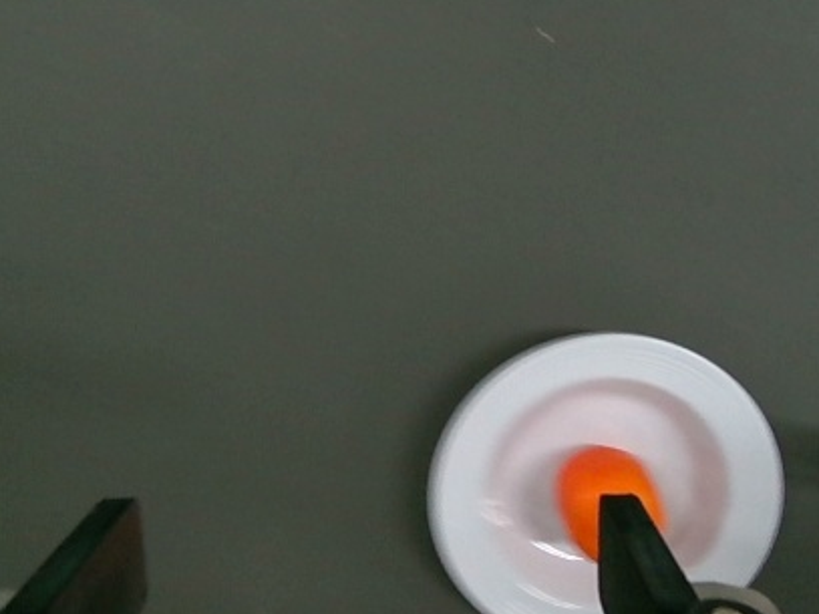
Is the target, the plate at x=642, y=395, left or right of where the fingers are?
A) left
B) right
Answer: B)
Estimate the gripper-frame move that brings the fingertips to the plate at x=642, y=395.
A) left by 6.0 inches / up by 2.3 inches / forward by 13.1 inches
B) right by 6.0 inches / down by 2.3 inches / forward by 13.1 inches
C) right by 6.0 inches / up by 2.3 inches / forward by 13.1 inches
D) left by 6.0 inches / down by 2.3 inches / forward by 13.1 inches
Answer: B)
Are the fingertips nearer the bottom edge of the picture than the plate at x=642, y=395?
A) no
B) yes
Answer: B)
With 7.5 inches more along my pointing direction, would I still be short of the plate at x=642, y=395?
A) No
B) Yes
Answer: B)
